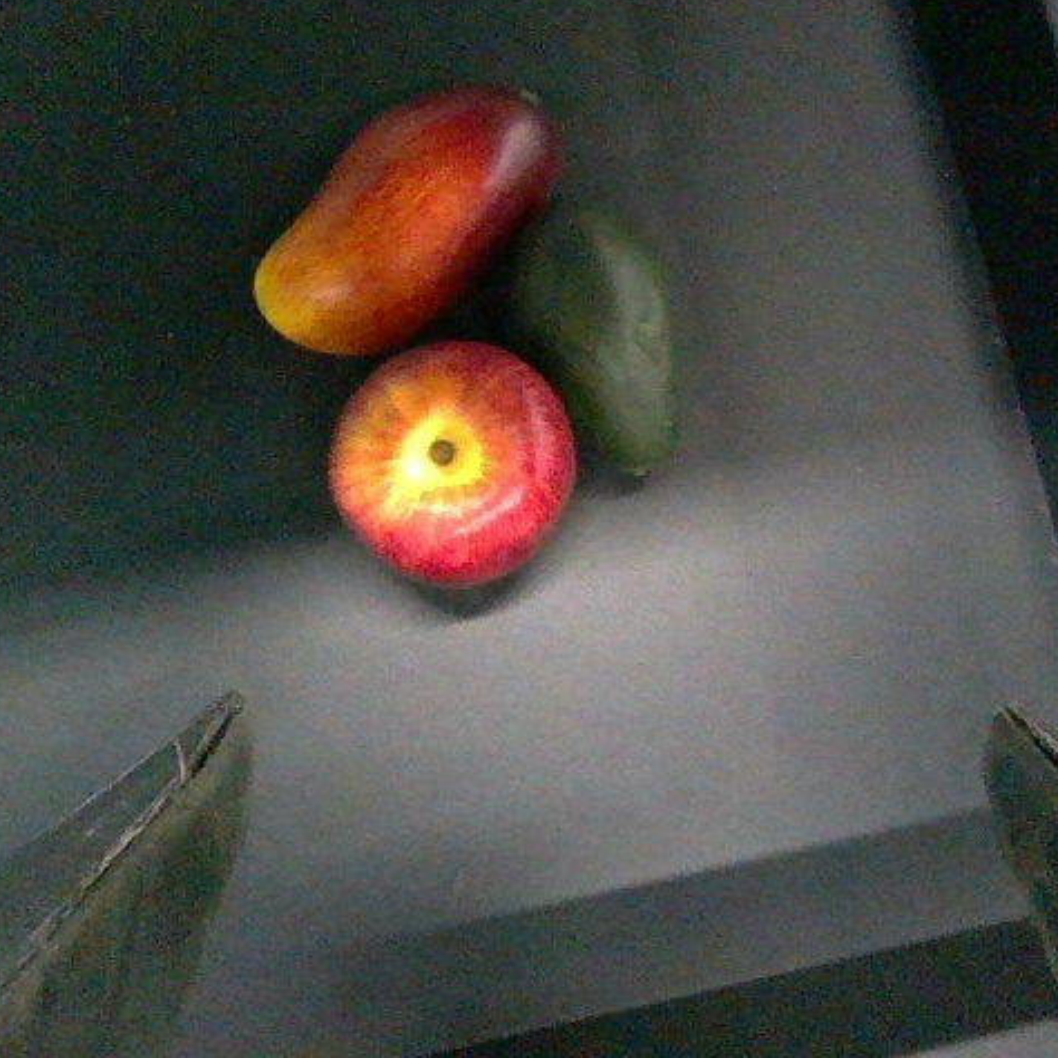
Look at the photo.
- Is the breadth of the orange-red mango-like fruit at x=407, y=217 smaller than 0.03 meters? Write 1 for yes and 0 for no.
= 0
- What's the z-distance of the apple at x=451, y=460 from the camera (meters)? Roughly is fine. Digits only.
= 0.25
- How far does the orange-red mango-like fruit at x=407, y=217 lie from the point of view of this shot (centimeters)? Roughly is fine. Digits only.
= 28
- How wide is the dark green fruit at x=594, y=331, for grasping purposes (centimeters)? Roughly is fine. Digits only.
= 5
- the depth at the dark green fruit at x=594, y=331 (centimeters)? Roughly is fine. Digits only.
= 28
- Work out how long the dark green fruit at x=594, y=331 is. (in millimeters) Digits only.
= 80
